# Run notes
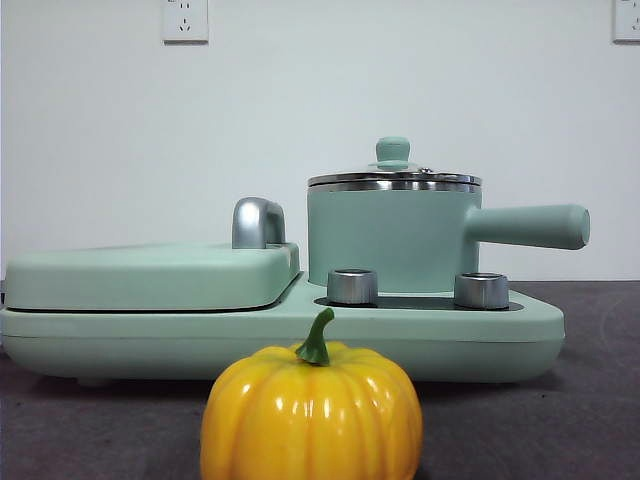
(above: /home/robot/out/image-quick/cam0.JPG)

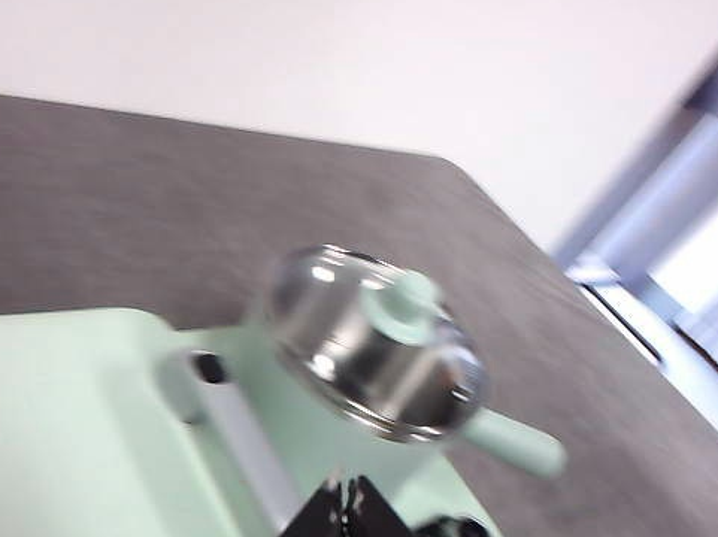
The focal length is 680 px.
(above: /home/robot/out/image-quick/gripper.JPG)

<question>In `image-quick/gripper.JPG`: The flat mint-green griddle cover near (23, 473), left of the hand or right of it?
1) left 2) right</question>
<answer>1) left</answer>
